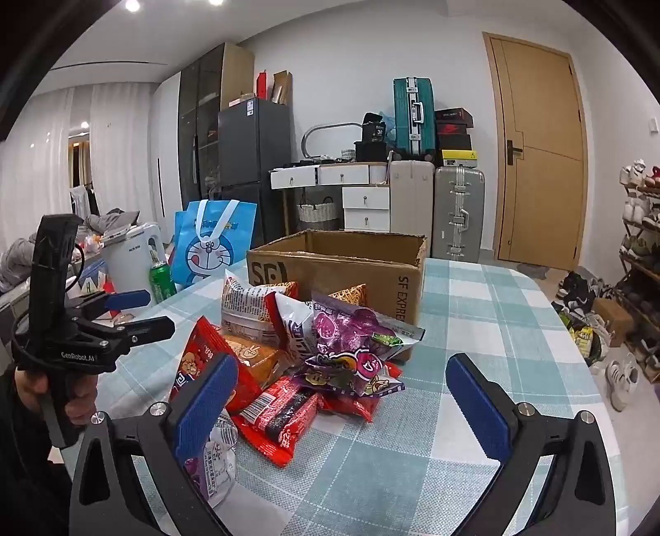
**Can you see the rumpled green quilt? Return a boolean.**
false

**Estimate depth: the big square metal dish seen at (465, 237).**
I can't find the big square metal dish in this picture.

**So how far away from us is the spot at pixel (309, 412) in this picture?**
165 mm

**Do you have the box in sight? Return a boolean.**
true

